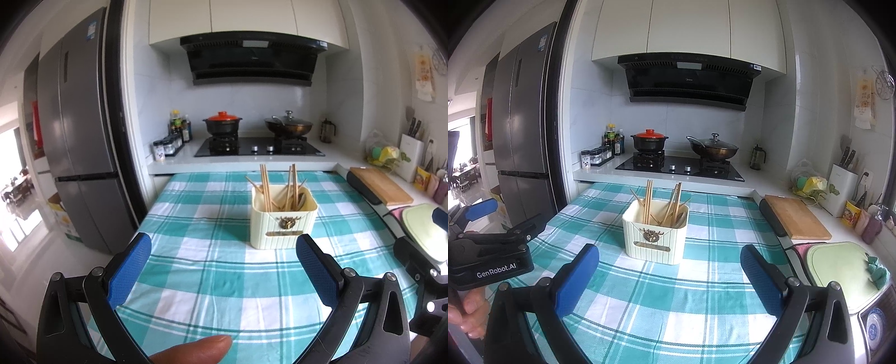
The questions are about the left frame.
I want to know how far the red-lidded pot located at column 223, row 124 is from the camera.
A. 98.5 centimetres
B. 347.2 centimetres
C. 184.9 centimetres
A
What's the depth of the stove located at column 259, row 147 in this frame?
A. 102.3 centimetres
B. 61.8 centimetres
A
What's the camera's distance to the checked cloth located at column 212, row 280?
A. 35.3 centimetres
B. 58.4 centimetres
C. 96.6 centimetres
A
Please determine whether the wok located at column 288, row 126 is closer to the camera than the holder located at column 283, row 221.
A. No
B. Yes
A
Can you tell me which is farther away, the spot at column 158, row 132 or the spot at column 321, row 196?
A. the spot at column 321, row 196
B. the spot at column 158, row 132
B
